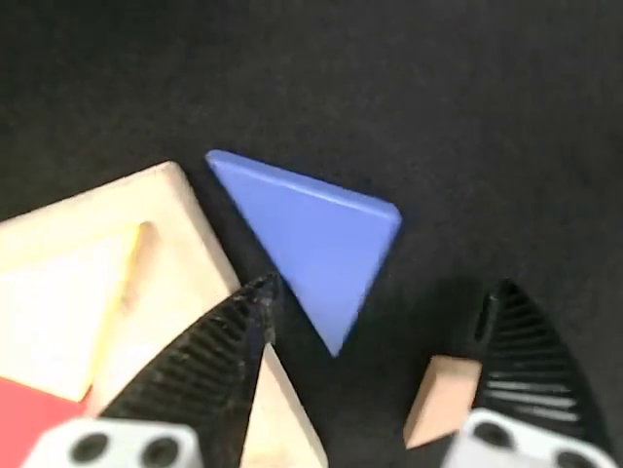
**Give me the range from the camera to the point at (621, 306).
A) 22.7 centimeters B) 5.0 centimeters C) 13.7 centimeters D) 8.3 centimeters**
C

**Please report the distance between the lens and the dark blue triangle located at (316, 235).
A) 7.6 centimeters B) 11.7 centimeters**
B

**How far into the scene is the point at (108, 20), counting from the camera?
A) 9.9 centimeters B) 5.3 centimeters**
A

**Depth of the point at (506, 75) from the viewer?
A) 10.6 centimeters B) 5.8 centimeters C) 3.2 centimeters**
A

